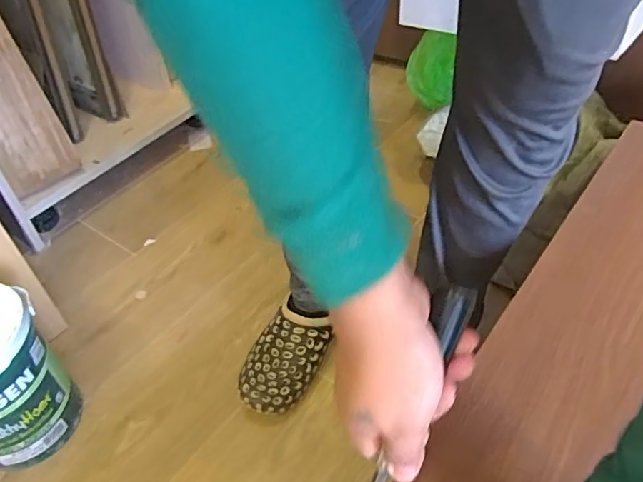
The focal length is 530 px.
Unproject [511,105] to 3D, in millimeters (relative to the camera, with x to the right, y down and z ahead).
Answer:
(159, -114, 481)

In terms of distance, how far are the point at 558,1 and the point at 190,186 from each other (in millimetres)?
906

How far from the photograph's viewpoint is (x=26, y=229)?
3.189 ft

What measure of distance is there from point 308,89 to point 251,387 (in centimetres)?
53.9

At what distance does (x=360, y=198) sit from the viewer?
29.6 centimetres

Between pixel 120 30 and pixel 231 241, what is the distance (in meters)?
0.587

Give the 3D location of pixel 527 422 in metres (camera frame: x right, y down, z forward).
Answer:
(0.164, 0.147, 0.440)

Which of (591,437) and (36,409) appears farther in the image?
(36,409)

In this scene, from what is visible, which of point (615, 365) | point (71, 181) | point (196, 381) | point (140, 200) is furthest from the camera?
point (140, 200)

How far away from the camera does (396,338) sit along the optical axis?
0.304 metres

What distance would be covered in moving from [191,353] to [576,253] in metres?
0.562

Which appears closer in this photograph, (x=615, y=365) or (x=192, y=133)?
(x=615, y=365)

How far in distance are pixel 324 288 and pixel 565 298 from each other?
0.324 m

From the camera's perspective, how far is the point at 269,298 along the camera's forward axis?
3.009ft

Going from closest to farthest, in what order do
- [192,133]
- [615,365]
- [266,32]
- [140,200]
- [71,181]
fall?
[266,32], [615,365], [71,181], [140,200], [192,133]

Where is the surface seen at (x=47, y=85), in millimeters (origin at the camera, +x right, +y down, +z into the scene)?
(-550, -312, 1031)

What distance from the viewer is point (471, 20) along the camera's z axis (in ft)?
1.663

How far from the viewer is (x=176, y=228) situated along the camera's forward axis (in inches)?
42.49

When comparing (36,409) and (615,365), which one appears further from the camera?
(36,409)

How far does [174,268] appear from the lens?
975 mm

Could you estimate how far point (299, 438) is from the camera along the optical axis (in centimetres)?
71.7

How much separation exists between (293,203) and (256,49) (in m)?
0.080

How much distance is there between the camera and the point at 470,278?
2.163 feet
